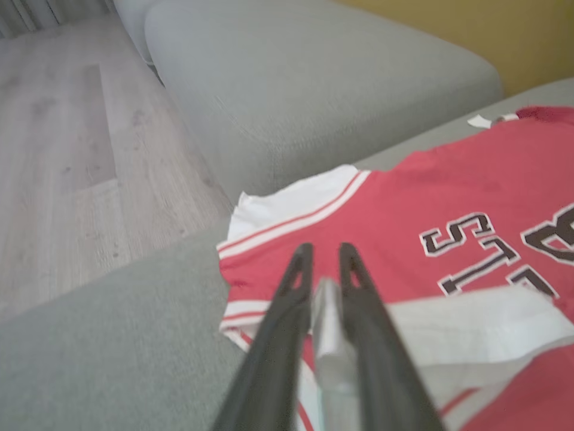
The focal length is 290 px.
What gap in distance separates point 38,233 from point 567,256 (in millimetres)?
1071

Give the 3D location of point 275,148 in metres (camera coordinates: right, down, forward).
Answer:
(-0.015, -0.095, 0.421)

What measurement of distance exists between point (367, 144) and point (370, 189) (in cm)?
21.1

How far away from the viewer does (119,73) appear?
5.229 ft

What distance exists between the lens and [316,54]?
54.0 centimetres

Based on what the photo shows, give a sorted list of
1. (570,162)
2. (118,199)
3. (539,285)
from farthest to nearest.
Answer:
(118,199), (570,162), (539,285)

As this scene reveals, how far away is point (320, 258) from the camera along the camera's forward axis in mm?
211

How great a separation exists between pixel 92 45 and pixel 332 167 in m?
2.269

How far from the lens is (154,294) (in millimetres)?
226

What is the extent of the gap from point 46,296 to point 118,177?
409 millimetres

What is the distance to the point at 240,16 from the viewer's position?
763 mm

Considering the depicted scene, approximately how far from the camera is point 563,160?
248 millimetres

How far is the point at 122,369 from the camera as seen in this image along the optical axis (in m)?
0.185

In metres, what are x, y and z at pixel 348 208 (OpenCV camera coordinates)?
(0.053, -0.007, 0.247)

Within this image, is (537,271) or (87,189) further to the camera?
(87,189)

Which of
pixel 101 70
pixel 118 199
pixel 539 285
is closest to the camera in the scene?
pixel 539 285

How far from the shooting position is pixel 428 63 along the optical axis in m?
0.512

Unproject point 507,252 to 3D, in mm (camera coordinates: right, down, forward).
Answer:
(153, 25, 184)

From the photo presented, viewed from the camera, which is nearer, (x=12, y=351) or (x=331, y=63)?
(x=12, y=351)

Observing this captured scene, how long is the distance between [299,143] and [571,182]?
0.310m

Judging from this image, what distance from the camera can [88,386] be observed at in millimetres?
181

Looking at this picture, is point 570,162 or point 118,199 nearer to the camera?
point 570,162

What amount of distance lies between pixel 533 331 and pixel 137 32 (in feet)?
5.387
